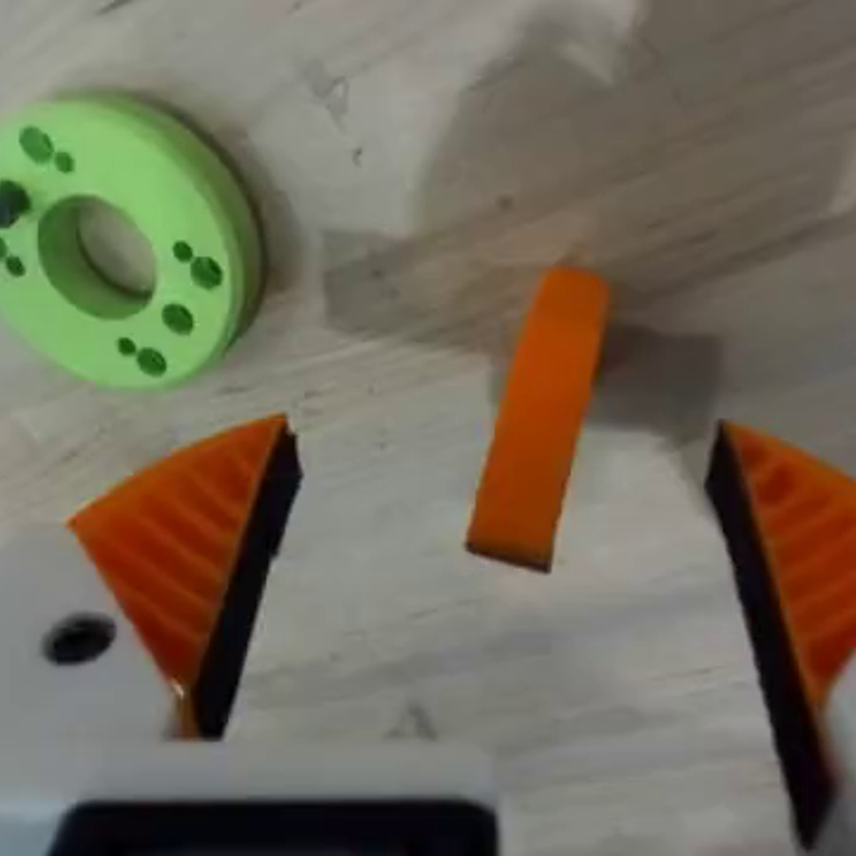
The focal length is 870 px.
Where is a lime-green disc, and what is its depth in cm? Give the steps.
Position in the image: (82, 150)
Edge pixels: (2, 127), (224, 349)
Size in pixels = √((224 − 2)² + (349 − 127)²) = 314 px
Real size ≈ 8.7 cm
Depth = focal length × real size / size in pixels = 870 × 8.7 / 314 = 24.1 cm
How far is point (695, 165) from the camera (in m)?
0.237
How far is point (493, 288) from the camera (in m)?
0.263
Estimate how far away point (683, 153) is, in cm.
23.7
